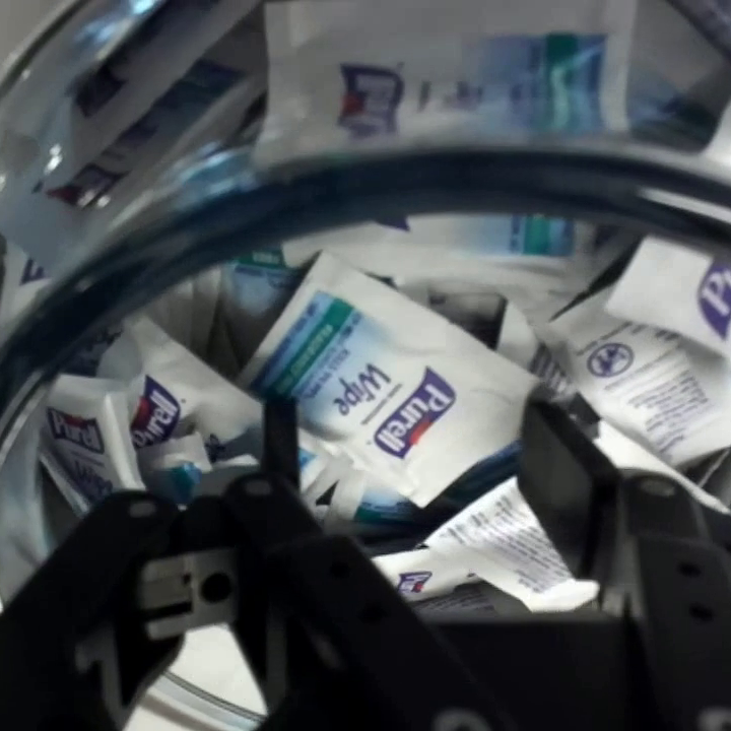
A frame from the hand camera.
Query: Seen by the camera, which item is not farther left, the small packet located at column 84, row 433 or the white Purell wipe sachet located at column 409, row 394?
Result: the white Purell wipe sachet
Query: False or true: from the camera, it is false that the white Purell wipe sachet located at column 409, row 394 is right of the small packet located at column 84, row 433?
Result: false
